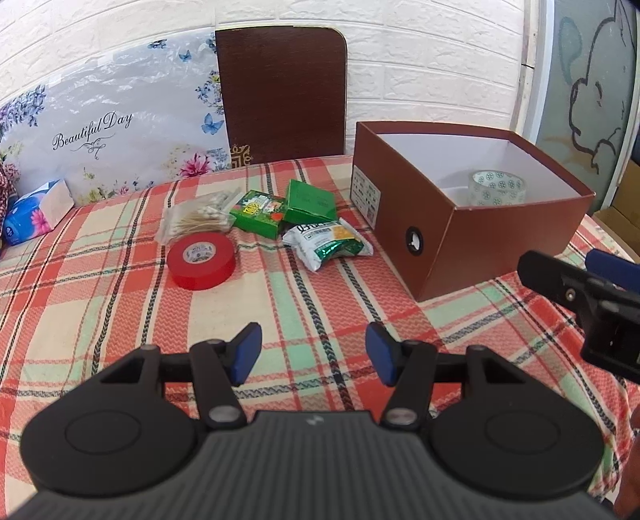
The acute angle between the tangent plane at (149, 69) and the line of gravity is 6 deg.
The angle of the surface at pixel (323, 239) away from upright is 87 deg.
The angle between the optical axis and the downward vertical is 47 deg.
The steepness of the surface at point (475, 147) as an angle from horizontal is 88 deg.
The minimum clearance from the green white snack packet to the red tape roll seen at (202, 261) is 2.0 in.
